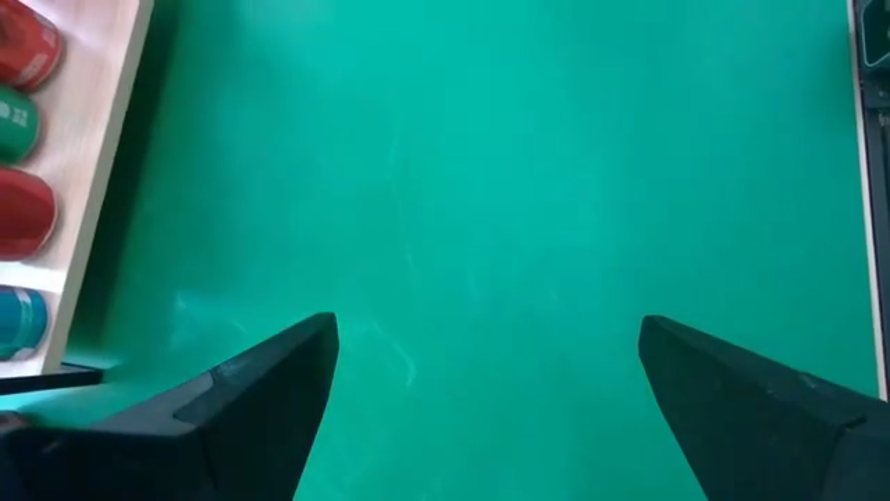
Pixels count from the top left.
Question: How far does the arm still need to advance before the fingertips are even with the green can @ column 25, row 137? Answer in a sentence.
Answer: Only counting the approach direction, the green can @ column 25, row 137 is forward of the fingertip plane by 24.6 centimeters.

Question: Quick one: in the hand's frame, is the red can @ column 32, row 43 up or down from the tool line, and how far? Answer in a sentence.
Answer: For the arm to point straight at the red can @ column 32, row 43, its up/down shift in the gripper's frame is 9.0 centimeters up.

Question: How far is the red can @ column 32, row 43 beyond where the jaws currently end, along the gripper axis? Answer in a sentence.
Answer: Ignoring sideways offset, the red can @ column 32, row 43 is ahead of the fingertips along the gripper's pointing direction by 27.3 centimeters.

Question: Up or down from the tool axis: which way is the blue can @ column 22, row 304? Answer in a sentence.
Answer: In gripper coordinates, the vertical direction toward the blue can @ column 22, row 304 is down.

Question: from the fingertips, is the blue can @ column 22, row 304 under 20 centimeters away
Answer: no

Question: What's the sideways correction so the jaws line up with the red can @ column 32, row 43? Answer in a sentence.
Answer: Measured sideways from the fingers, the position of the red can @ column 32, row 43 is 32.5 centimeters to the left.

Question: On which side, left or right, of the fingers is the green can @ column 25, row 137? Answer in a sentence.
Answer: In the photo, the green can @ column 25, row 137 is found to the left of the gripper.

